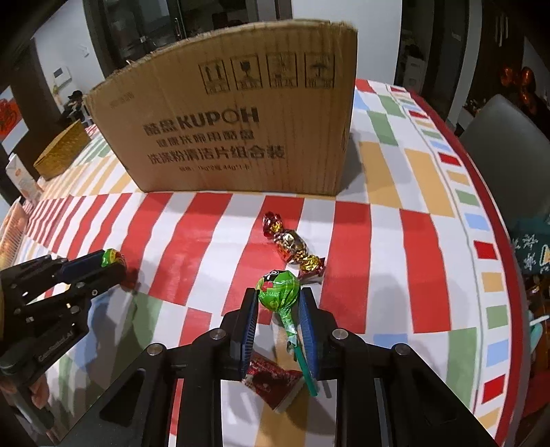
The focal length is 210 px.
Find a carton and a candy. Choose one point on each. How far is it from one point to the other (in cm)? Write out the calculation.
Carton: pixel (247, 107), depth ≈ 12.2 cm
Candy: pixel (291, 246), depth ≈ 15.1 cm
Difference in the image plane ≈ 9.8 cm
Depth difference = 15.1 − 12.2 = 2.9 cm
Distance = √(difference in the image plane² + depth difference²) = √(9.8² + 2.9²) = 10.2 cm
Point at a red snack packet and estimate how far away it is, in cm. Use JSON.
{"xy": [277, 385], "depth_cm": 10.5}
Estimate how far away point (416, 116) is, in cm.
29.3
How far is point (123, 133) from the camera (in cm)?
14.2
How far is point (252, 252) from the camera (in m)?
0.173
